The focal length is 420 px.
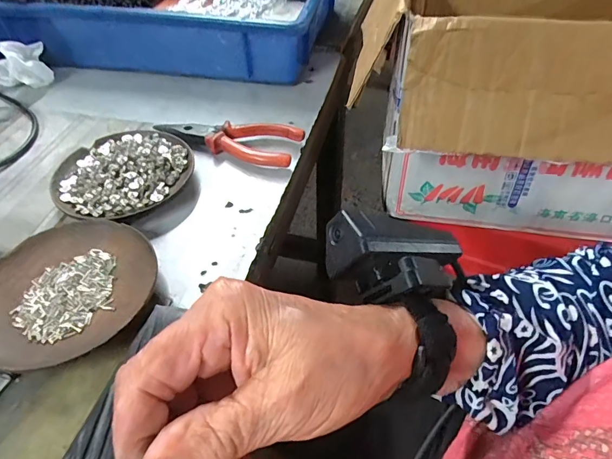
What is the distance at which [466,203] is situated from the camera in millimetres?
476

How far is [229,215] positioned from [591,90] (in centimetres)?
31.1

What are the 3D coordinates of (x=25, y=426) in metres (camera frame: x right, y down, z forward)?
(-0.152, 0.106, 0.228)

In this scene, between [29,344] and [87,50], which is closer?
[29,344]

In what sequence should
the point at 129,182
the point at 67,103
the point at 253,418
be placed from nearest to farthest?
the point at 253,418, the point at 129,182, the point at 67,103

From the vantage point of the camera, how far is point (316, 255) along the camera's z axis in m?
0.854

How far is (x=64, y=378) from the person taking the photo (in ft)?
0.807

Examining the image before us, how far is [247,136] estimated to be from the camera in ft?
1.321

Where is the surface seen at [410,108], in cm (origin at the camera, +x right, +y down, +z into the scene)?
(9.1, -10.5, 36.6)

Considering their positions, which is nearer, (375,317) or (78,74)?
(375,317)

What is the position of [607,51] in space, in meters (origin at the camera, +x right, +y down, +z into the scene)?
(0.237, -0.140, 0.330)

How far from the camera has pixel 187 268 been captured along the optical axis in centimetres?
30.3

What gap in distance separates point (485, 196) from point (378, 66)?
4.130 ft

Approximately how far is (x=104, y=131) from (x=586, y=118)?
17.25 inches

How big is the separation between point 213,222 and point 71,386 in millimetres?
149

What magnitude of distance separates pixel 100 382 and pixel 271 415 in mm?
148

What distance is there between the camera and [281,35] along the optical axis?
42.4cm

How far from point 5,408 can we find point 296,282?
645 millimetres

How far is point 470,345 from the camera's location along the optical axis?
0.210 m

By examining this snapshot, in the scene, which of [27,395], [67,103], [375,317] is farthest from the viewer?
[67,103]

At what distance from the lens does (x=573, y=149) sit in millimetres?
352

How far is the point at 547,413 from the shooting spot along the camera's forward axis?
24.2cm

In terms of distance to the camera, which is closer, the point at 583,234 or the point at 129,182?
the point at 129,182
